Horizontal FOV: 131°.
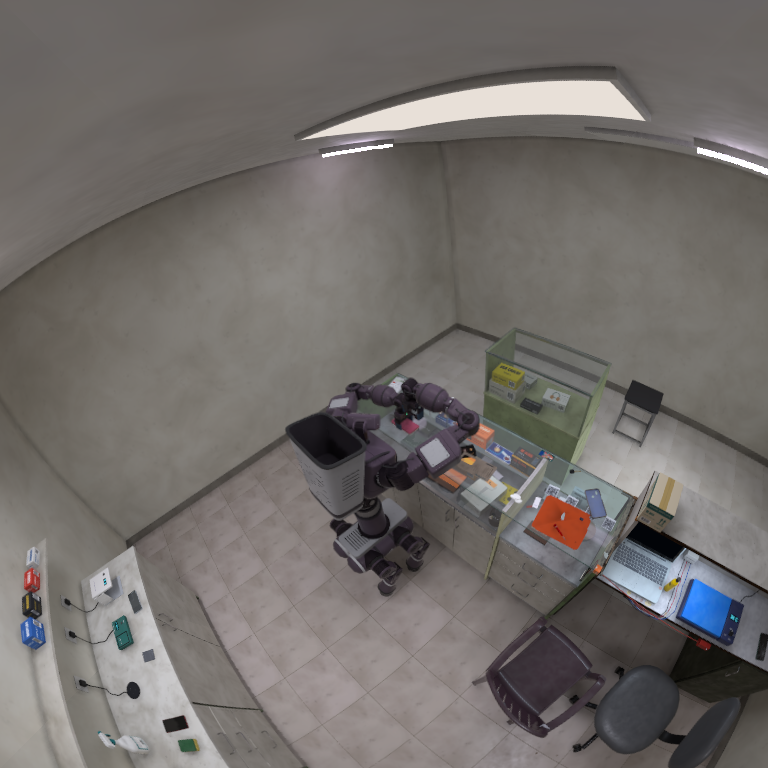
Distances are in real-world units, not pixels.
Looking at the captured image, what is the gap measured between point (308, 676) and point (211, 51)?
270.9cm

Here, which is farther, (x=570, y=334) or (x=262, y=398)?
(x=570, y=334)

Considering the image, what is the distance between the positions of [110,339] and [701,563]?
3.994 m

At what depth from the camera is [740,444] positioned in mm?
2056

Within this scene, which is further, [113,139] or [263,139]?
[263,139]

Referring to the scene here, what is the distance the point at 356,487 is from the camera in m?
1.384

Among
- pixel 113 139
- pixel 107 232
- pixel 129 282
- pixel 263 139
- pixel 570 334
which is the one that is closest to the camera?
pixel 113 139

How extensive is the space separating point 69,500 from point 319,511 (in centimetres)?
225.2

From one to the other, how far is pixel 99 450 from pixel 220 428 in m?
1.173

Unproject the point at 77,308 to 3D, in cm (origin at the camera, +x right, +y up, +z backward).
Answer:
(-217.5, 53.6, -164.7)

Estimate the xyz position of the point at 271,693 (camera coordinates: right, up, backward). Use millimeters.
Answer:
(-747, -2054, -1474)

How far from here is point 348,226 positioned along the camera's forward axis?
2.961 metres

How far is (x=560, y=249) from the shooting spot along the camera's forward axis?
2.949 m

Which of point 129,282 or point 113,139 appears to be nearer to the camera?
point 113,139

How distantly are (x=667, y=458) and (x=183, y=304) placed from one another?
4.459 m

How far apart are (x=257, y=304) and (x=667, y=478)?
9.790ft

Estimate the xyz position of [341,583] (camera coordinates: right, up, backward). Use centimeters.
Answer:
(-31.0, -145.5, -214.9)

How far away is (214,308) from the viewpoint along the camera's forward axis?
243.0 cm

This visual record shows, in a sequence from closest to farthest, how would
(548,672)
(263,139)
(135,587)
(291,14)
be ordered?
(291,14), (263,139), (548,672), (135,587)

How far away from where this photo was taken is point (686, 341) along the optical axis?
2286mm

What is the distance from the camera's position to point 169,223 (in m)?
1.911

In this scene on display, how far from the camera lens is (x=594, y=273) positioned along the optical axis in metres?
2.789

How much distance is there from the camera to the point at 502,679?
1149 millimetres
